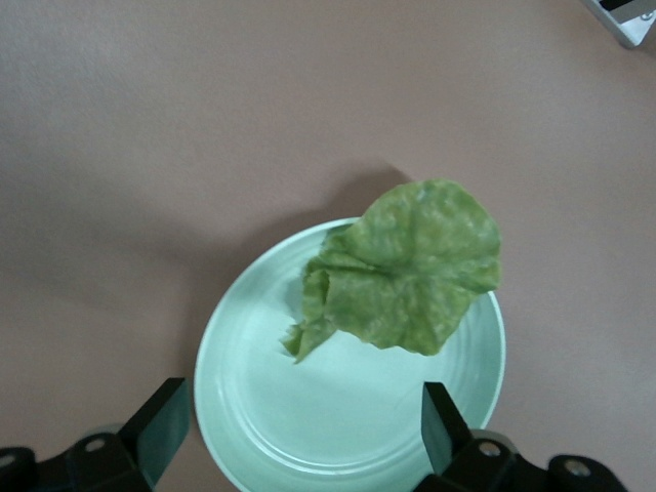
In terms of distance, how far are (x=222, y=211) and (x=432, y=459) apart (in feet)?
0.554

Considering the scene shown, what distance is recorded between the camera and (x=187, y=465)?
0.252 m

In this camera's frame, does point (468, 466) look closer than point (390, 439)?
Yes

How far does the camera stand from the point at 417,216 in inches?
8.80

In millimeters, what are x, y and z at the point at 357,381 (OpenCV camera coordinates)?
(17, 88, 266)

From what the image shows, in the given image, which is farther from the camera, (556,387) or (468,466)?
(556,387)

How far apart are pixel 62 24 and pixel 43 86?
0.033 meters

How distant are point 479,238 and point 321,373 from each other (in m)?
0.130

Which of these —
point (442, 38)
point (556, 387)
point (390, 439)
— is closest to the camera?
point (442, 38)

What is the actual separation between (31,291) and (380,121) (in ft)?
0.735

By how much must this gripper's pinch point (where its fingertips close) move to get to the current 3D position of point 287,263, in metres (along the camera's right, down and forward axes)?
(-0.016, -0.054, 0.072)

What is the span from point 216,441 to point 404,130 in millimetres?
221

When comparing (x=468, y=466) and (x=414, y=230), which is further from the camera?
(x=414, y=230)

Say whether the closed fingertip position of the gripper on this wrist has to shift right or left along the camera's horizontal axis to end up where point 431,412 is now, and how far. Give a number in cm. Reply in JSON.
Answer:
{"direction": "right", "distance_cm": 4.4}

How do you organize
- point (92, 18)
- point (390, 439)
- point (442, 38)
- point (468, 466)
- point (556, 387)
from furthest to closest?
point (556, 387), point (390, 439), point (442, 38), point (92, 18), point (468, 466)

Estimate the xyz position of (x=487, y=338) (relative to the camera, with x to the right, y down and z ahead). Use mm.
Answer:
(106, 60, 268)

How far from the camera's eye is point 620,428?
340mm

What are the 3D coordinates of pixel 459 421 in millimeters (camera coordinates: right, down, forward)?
(39, 53, 121)

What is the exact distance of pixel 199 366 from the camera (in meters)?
0.218

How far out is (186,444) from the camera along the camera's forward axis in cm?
25.0

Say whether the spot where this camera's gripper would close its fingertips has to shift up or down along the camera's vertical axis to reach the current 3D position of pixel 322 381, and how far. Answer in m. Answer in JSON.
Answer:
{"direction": "down", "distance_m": 0.024}

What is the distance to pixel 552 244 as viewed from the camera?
29.4 centimetres

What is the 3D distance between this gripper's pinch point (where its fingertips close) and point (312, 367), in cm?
9.3

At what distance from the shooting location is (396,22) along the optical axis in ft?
0.794

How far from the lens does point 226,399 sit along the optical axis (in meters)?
0.237

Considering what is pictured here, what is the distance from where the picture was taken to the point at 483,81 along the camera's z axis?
0.262 metres
